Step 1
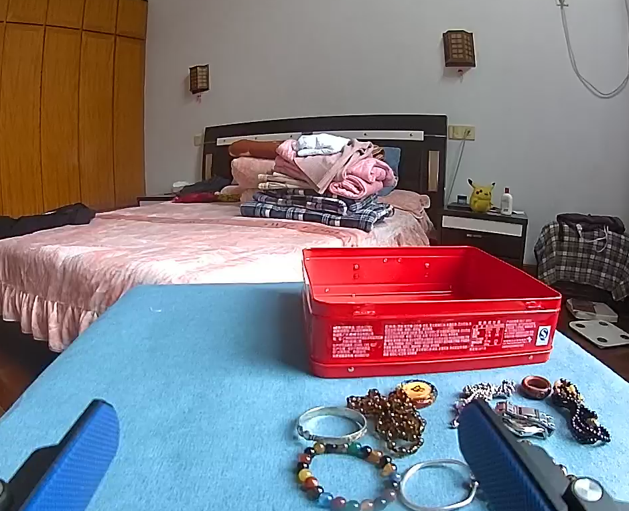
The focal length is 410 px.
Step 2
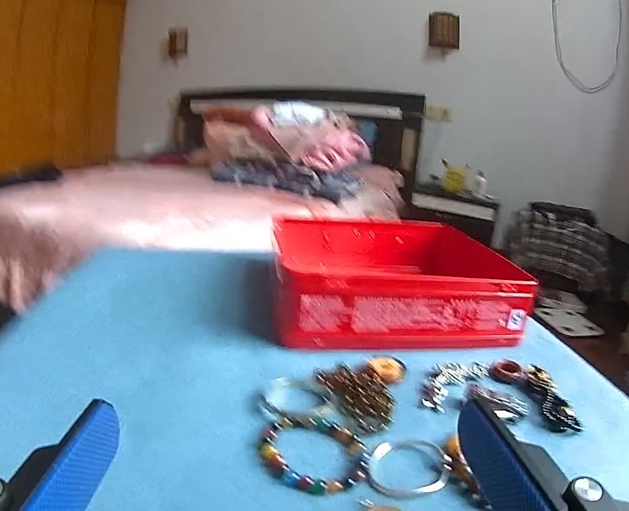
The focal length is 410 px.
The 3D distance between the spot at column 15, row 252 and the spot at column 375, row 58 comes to 2.38 m.
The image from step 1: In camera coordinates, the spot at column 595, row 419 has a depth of 0.24 m.
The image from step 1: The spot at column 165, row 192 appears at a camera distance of 3.71 m.
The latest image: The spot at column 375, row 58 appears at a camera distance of 2.52 m.
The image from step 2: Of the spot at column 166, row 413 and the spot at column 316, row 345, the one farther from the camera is the spot at column 316, row 345.
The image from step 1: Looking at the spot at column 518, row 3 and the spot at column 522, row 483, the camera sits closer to the spot at column 522, row 483.
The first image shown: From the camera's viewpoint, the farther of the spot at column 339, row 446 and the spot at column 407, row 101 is the spot at column 407, row 101.
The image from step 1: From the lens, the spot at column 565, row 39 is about 1.98 m away.
